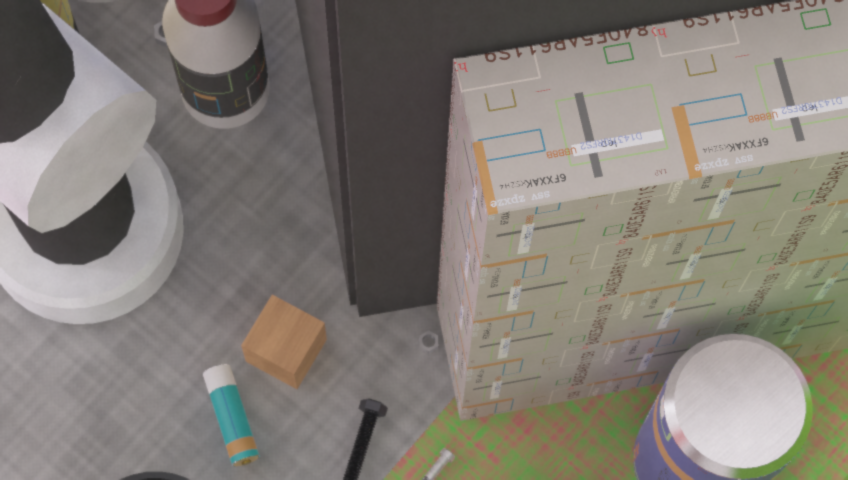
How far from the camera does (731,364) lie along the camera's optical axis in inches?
32.41

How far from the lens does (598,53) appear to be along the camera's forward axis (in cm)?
66.9

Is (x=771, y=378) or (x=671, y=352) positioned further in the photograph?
(x=671, y=352)

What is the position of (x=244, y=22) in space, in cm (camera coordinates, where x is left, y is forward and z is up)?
(8.8, 90.6, 10.6)

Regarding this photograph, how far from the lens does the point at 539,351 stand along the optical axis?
2.748 ft

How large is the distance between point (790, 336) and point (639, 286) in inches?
6.43

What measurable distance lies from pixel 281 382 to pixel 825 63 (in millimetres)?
376

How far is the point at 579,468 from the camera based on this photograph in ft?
3.05

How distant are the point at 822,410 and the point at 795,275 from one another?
0.16 metres

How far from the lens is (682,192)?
26.22 inches

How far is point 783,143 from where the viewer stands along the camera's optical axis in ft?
2.16

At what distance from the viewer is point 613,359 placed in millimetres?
878

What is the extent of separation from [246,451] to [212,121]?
181mm

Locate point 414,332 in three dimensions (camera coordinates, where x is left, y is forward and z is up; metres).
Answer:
(0.005, 0.953, -0.048)

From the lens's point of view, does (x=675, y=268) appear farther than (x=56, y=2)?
No

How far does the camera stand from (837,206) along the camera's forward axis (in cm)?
71.8

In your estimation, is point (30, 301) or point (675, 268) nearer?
point (675, 268)
